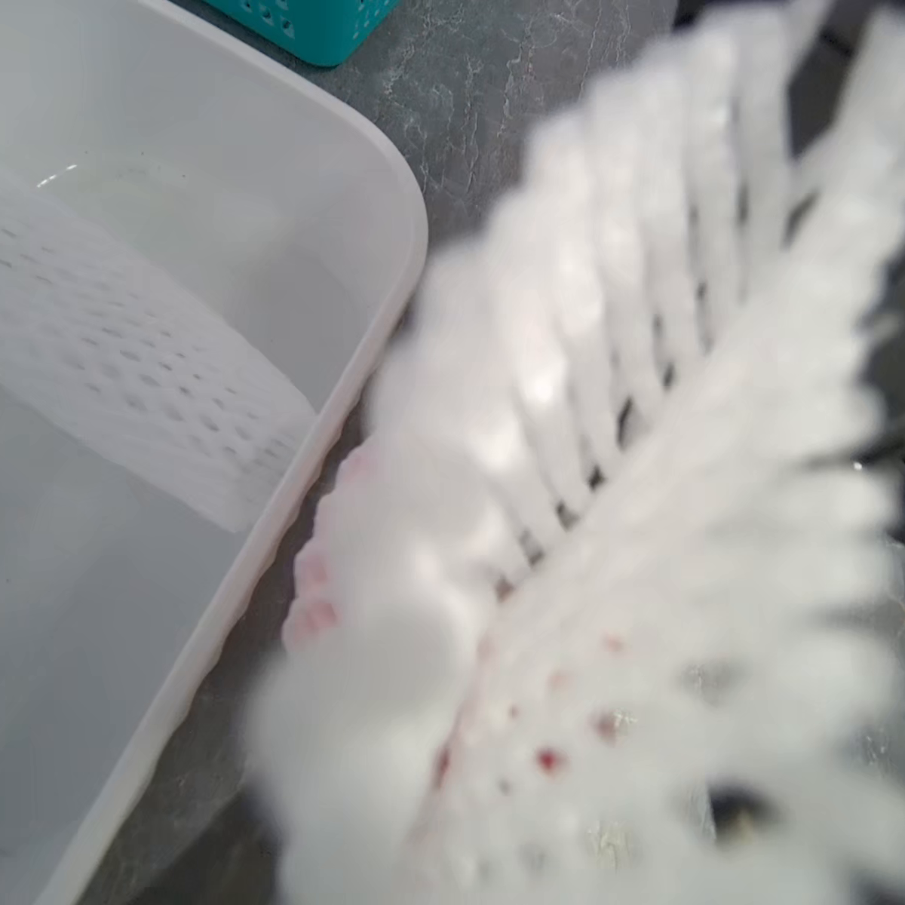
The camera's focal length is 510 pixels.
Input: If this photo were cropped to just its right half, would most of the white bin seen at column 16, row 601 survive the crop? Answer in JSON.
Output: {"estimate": "no"}
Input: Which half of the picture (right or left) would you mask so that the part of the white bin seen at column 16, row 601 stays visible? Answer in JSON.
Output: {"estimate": "right"}
